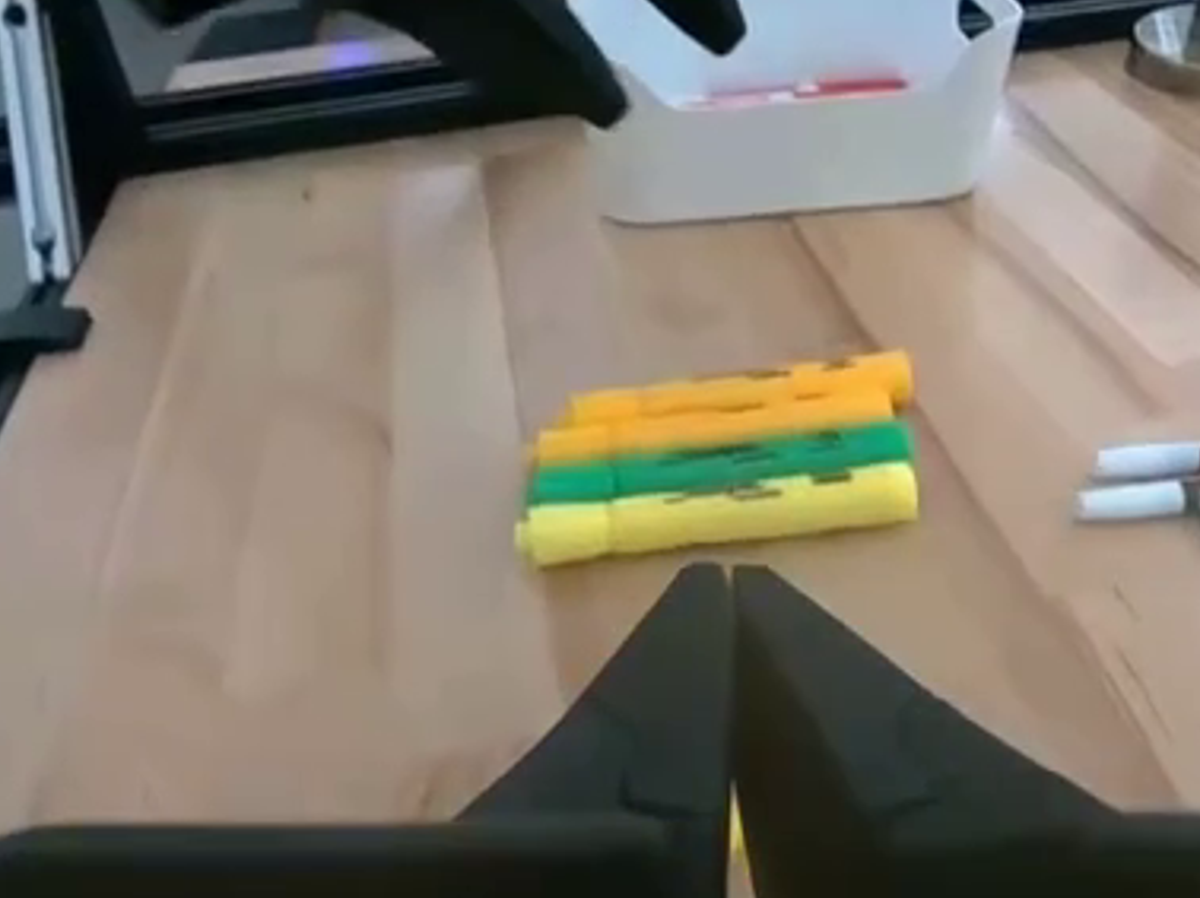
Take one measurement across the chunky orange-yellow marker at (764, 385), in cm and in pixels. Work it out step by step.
Actual span ≈ 11.7 cm
Edge pixels: (571, 398), (913, 376)
Apparent span = √((913 − 571)² + (398 − 376)²) = 343 px
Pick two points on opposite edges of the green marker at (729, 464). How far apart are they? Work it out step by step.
Actual span ≈ 11.8 cm
Edge pixels: (530, 491), (908, 440)
Apparent span = √((908 − 530)² + (491 − 440)²) = 381 px
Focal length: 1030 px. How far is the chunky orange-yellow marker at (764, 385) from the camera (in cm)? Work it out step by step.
Distance from the camera = focal length × actual span ÷ apparent span = 1030 × 11.7 ÷ 343 = 35.1 cm
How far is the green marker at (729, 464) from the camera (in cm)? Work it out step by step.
Distance from the camera = focal length × actual span ÷ apparent span = 1030 × 11.8 ÷ 381 = 31.9 cm
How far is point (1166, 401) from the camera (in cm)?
35.3
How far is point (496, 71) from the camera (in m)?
0.25
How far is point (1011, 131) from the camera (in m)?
0.53
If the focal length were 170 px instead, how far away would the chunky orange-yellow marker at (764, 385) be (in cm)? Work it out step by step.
Distance from the camera = focal length × actual span ÷ apparent span = 170 × 11.7 ÷ 343 = 5.8 cm
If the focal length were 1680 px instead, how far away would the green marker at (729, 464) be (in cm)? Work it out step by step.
Distance from the camera = focal length × actual span ÷ apparent span = 1680 × 11.8 ÷ 381 = 52.0 cm
